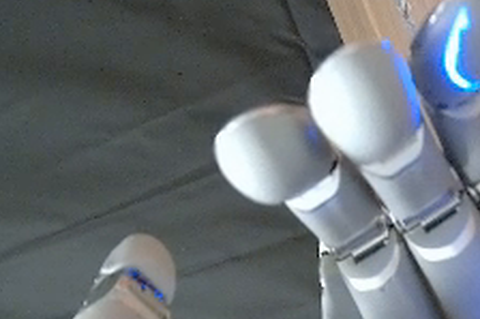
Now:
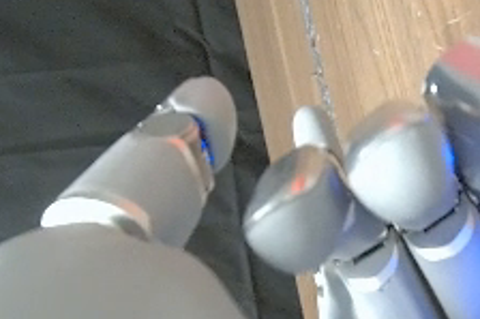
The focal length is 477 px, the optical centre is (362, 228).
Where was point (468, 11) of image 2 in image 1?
out of view
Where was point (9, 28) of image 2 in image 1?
[137, 81]
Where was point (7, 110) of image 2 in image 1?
[149, 155]
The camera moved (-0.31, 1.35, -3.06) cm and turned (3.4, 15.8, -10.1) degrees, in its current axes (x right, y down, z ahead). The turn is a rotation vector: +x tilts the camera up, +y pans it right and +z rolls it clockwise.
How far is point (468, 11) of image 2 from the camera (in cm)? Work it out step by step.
Same point in image 1: out of view, so can't triangulate
Estimated depth ≈ 22.4 cm
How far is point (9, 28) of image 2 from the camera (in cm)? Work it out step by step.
Same point in image 1: (137, 81)
Lens distortion: small, but non-square pixels can throw off triangulation
Estimated depth ≈ 58.8 cm
